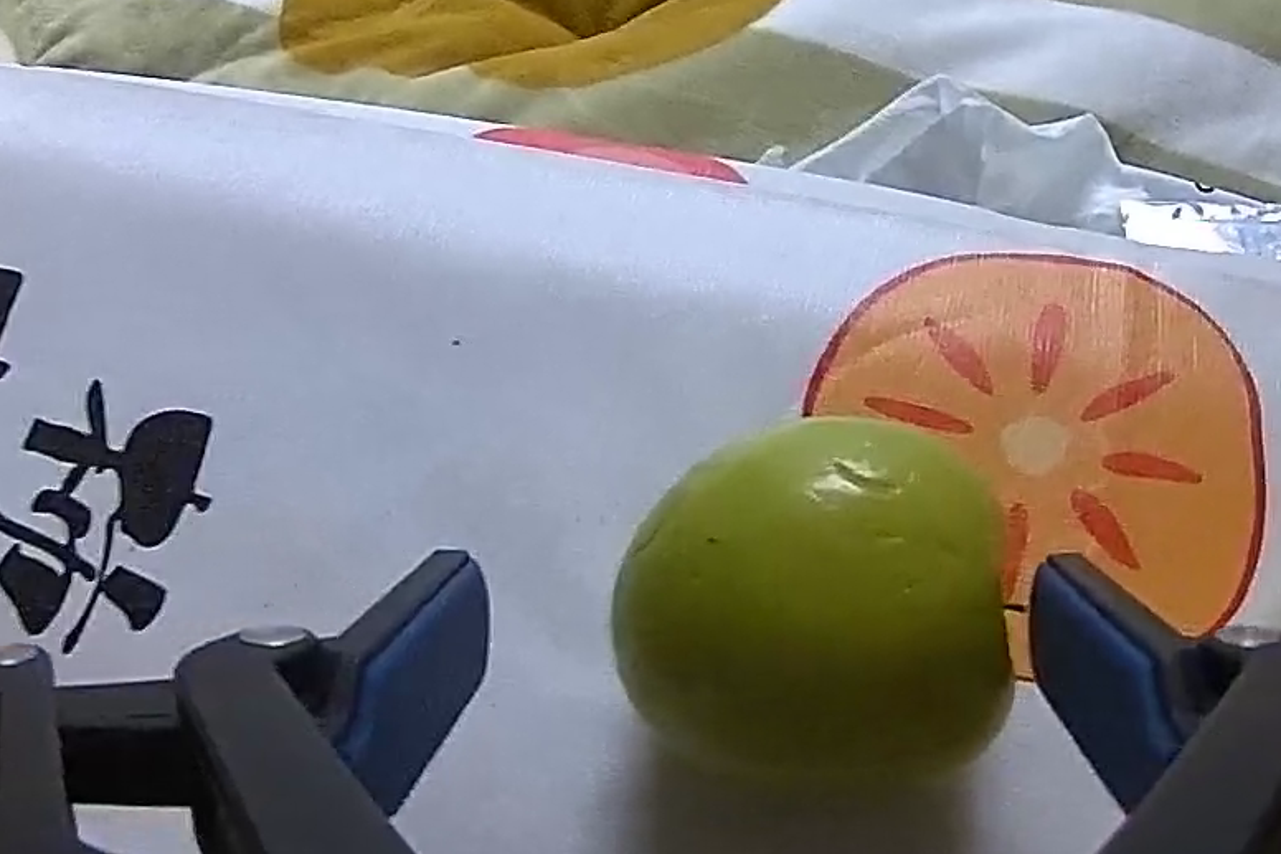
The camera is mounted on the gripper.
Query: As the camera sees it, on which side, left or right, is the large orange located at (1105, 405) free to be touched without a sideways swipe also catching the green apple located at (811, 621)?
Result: right
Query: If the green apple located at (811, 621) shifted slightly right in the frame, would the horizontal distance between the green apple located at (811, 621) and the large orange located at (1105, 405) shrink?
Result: yes
